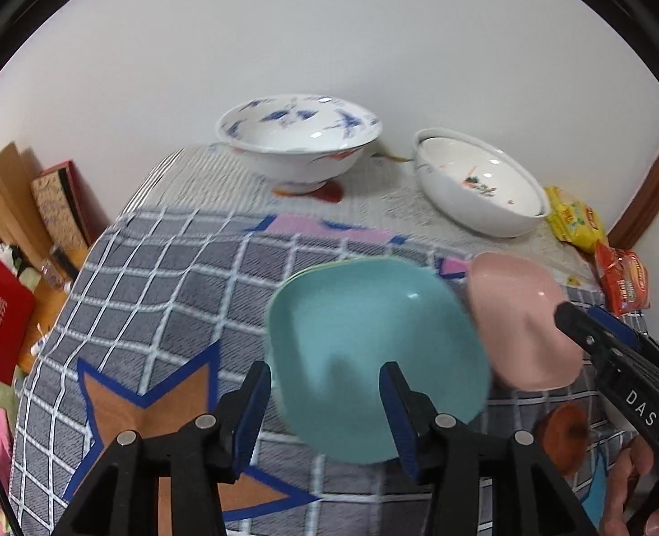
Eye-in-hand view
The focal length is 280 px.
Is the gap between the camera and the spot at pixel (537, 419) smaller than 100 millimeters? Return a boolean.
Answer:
false
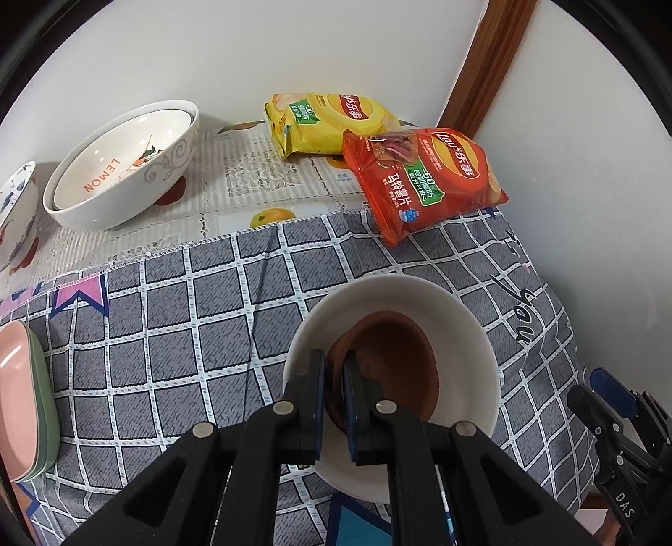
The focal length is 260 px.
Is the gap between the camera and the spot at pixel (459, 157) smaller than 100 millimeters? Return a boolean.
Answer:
false
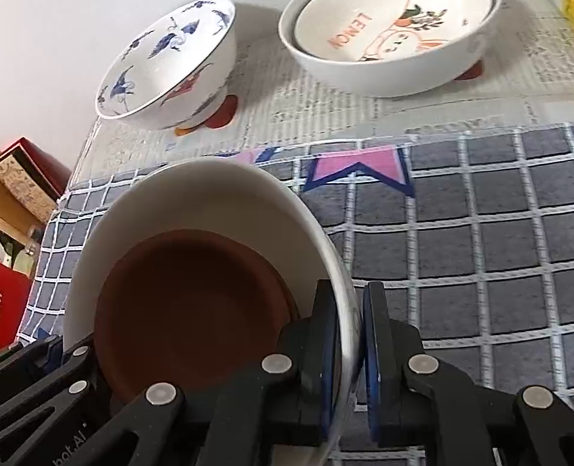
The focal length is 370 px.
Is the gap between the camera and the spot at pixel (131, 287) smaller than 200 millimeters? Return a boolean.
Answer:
true
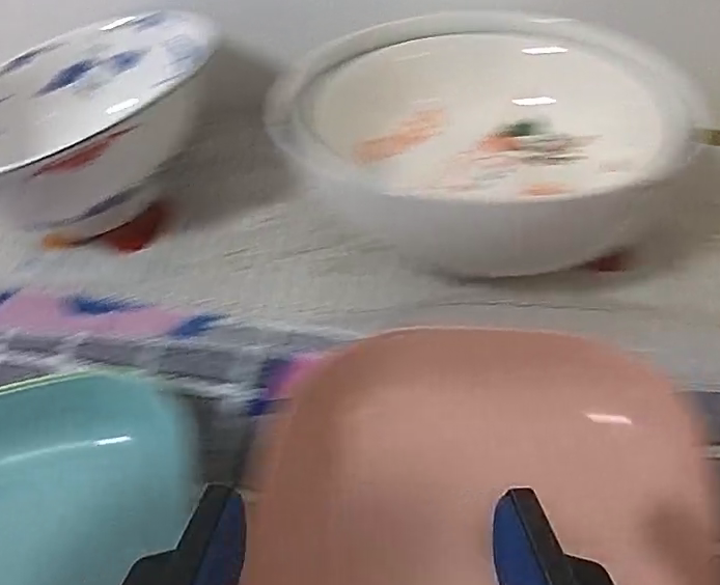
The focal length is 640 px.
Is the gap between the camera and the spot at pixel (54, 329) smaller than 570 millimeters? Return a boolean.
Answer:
true
